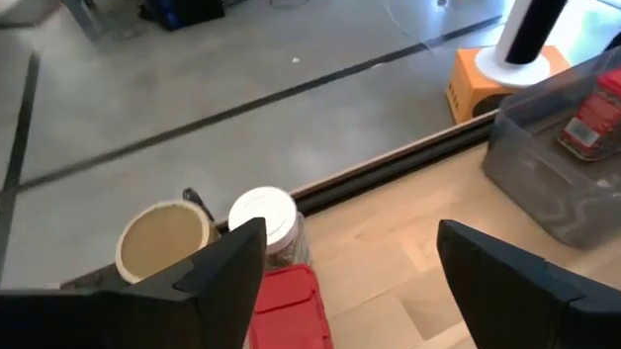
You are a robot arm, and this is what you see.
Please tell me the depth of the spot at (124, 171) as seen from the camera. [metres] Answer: 1.557 metres.
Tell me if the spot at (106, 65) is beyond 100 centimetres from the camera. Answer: Yes.
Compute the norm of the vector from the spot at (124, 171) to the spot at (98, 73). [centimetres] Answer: 99.1 centimetres.
